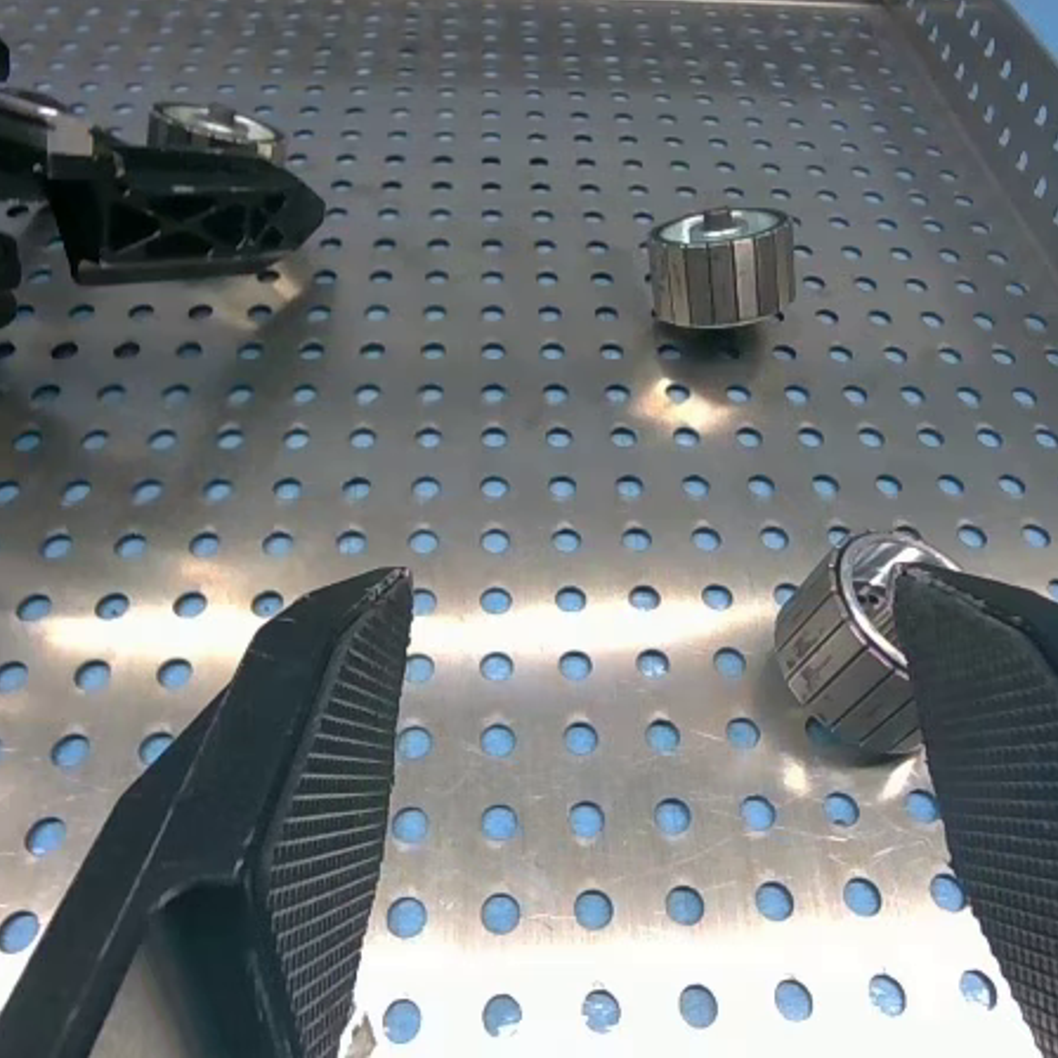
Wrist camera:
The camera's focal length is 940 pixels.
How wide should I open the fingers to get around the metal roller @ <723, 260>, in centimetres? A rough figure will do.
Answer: 4 centimeters
